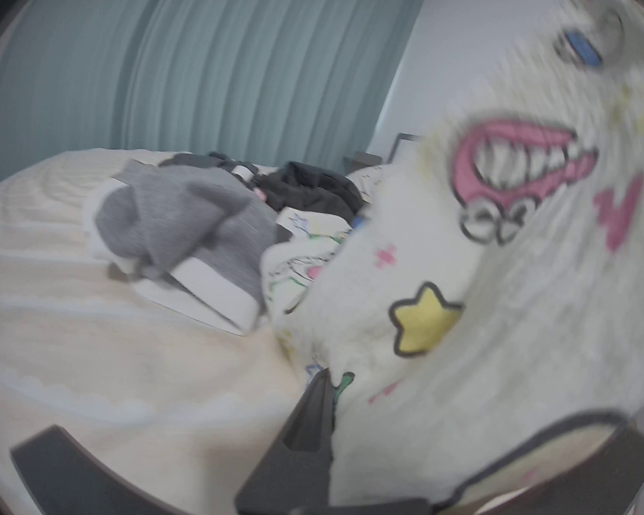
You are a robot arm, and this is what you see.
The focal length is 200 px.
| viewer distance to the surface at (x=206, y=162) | 36.5cm. |
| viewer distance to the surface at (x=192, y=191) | 14.8cm. |
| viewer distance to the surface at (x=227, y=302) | 14.5cm. |
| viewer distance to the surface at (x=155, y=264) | 13.1cm. |
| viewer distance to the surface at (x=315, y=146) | 139.7cm. |
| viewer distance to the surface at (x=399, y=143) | 119.3cm. |
